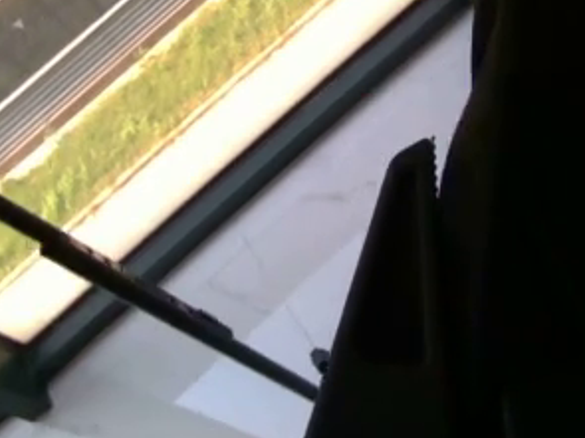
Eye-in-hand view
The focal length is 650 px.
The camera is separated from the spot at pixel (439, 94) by 125 centimeters.
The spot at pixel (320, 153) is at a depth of 133 centimeters.
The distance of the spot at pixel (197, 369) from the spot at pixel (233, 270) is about 19 centimeters.
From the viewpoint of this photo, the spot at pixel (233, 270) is 129 centimeters away.
